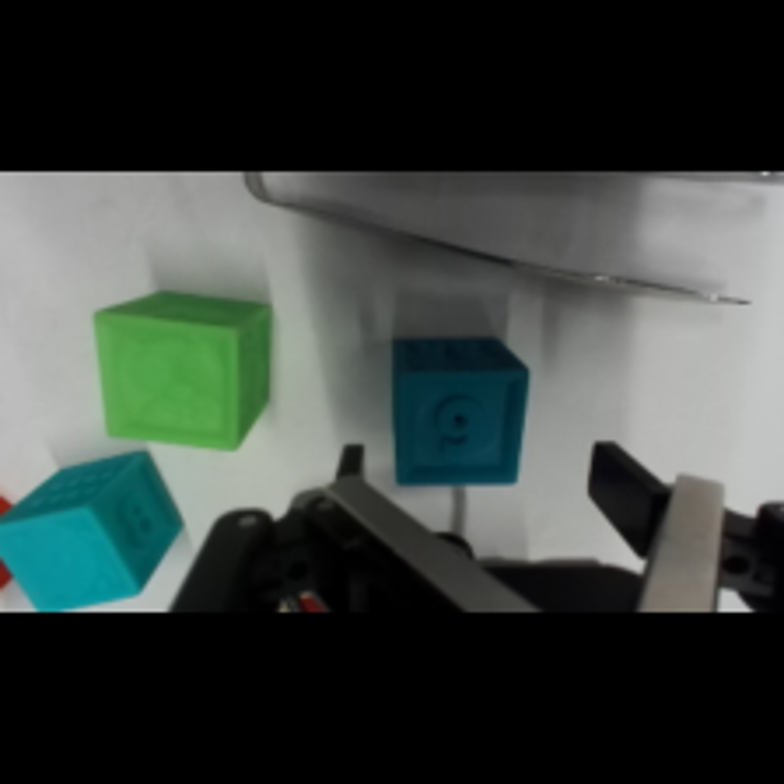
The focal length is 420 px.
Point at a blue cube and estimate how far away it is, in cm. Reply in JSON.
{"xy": [460, 407], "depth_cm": 17.6}
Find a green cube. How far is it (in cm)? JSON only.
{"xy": [176, 369], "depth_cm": 17.2}
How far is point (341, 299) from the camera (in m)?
0.209
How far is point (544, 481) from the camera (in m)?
0.248
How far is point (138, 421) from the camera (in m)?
0.179
